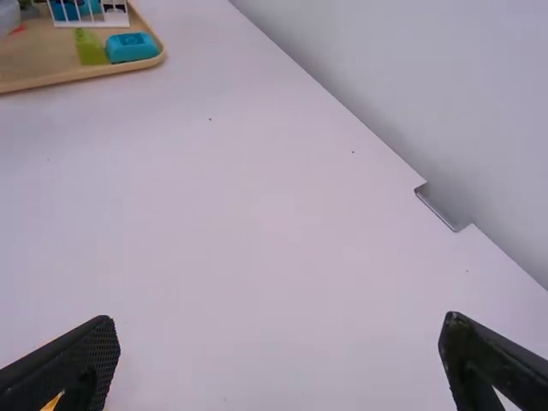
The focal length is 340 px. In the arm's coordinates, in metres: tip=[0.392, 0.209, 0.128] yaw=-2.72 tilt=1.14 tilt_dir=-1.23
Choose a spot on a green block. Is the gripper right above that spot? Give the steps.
Green block: at (90, 47)
Going straight down, the gripper lands: below the image
Error right in the image: about -0.207 m
Error up in the image: about 0.376 m
Image right, in the arm's axes = (cos(yaw), sin(yaw)) = (cos(-2.72), sin(-2.72)) = (-0.912, -0.409)
Image up, in the arm's axes = (-sin(yaw), cos(yaw)) = (0.409, -0.912)
Move = error right * image right + error up * image up = -0.207 * (-0.912, -0.409) + 0.376 * (0.409, -0.912) = (0.343, -0.258) m
Goal = tip + move = (0.392, 0.209) + (0.343, -0.258) = (0.735, -0.049) m
Distance to move = sqrt(0.343^2 + (-0.258)^2) = 0.429 m
Lined up (within 0.02 m)? 0.429 >= 0.02, so no
